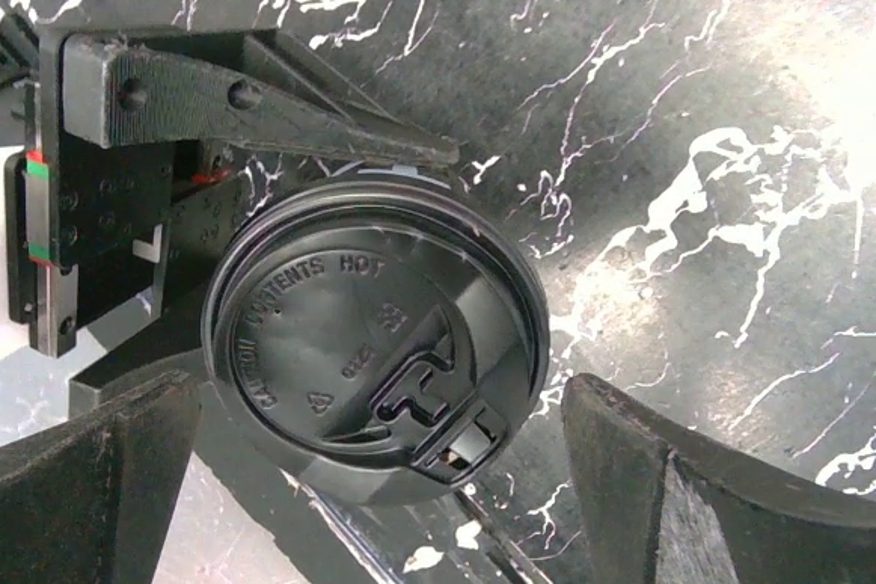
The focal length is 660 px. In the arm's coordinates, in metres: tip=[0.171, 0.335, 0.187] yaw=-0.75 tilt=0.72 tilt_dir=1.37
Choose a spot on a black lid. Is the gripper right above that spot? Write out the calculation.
Black lid: at (379, 337)
Going straight down, the gripper lands at: (387, 374)
Error right in the image ≈ -0.002 m
Error up in the image ≈ 0.009 m
Image right, in the arm's axes = (cos(yaw), sin(yaw)) = (cos(-0.75), sin(-0.75)) = (0.732, -0.682)
Image up, in the arm's axes = (-sin(yaw), cos(yaw)) = (0.682, 0.732)
Move = error right × image right + error up × image up = -0.002 × (0.732, -0.682) + 0.009 × (0.682, 0.732) = (0.005, 0.008) m
Goal = tip + move = (0.171, 0.335) + (0.005, 0.008) = (0.176, 0.343) m
Distance to move = √(0.005² + 0.008²) = 0.009 m
Lined up (within 0.02 m)? 0.009 < 0.02, so yes
